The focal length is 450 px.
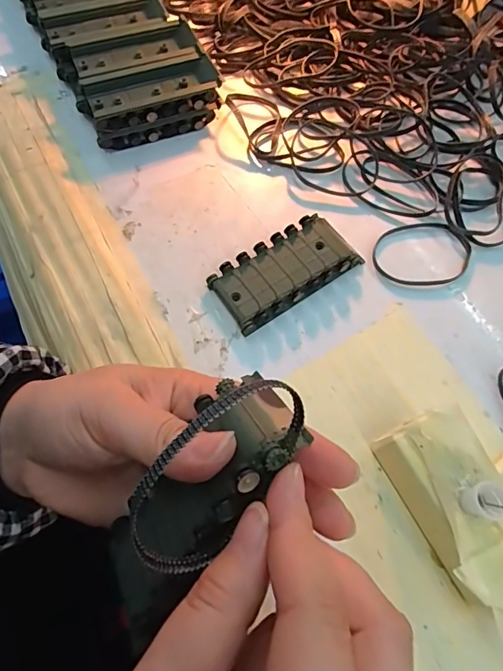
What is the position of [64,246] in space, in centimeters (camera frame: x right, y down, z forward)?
(-11.9, -5.7, 27.5)

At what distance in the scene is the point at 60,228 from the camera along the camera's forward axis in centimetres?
28.0

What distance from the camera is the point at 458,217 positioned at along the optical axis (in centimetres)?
31.7

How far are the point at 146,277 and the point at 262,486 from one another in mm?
163

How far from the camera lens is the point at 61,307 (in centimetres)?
26.0

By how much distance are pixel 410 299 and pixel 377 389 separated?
0.216ft

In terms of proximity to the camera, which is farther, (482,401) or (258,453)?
(482,401)

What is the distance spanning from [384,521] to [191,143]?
0.914 ft

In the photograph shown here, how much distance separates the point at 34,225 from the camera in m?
0.28

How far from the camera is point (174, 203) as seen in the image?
0.990 ft

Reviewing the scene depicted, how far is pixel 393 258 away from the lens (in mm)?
302

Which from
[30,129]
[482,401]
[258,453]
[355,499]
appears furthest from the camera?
[30,129]

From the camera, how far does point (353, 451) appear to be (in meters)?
0.25

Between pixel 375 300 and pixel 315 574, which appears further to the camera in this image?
pixel 375 300

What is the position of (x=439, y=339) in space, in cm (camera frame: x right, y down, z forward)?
(11.4, 0.0, 28.4)

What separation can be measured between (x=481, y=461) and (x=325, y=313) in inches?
4.29

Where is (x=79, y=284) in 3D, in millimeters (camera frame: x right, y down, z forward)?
(-104, -32, 265)

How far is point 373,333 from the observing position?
0.28 metres

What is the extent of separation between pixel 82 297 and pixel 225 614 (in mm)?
185

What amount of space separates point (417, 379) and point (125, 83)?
0.28m

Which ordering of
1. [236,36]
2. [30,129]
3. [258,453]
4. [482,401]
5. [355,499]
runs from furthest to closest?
[236,36] > [30,129] > [482,401] > [355,499] > [258,453]

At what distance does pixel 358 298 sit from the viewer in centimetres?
28.9

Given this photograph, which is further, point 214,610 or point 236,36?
point 236,36
